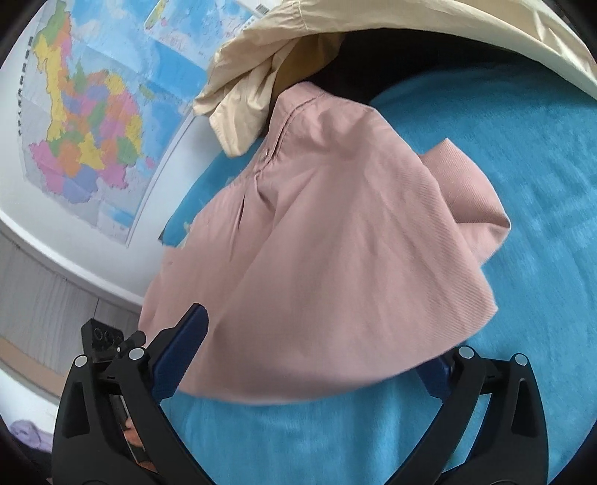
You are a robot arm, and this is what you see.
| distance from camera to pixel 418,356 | 7.3 centimetres |
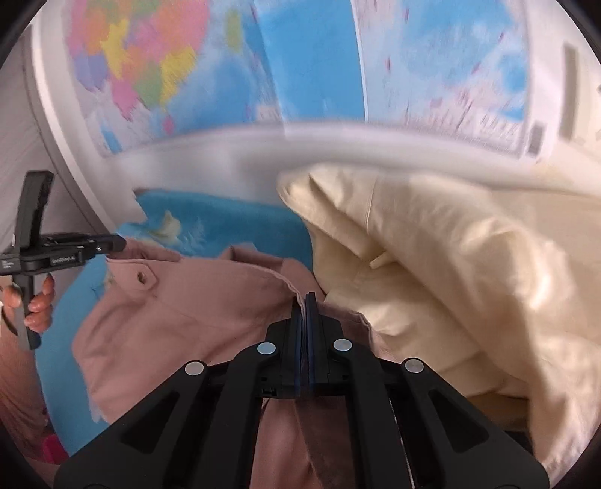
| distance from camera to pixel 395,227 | 12.1 centimetres |
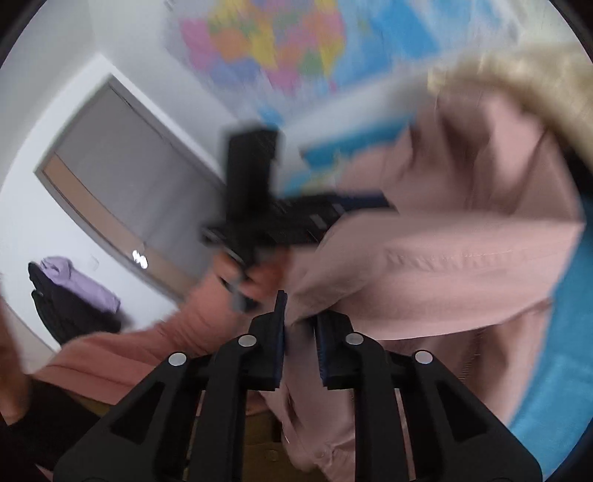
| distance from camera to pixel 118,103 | 101.8 centimetres |
